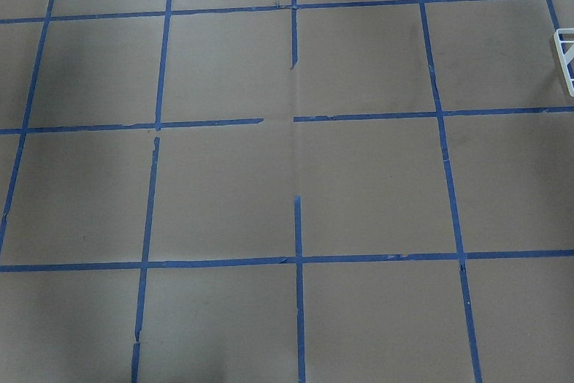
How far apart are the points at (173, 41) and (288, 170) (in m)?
0.342
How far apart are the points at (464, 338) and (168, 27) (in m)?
0.735
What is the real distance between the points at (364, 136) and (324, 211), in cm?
14.7
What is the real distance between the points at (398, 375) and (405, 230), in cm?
20.5
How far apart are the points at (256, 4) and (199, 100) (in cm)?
23.0
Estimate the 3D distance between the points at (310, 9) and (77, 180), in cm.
52.3
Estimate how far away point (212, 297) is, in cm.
76.9
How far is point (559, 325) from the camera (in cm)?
72.7
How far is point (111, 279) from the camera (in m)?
0.790
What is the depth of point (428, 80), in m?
0.902
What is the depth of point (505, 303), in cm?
74.3
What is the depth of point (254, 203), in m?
0.826
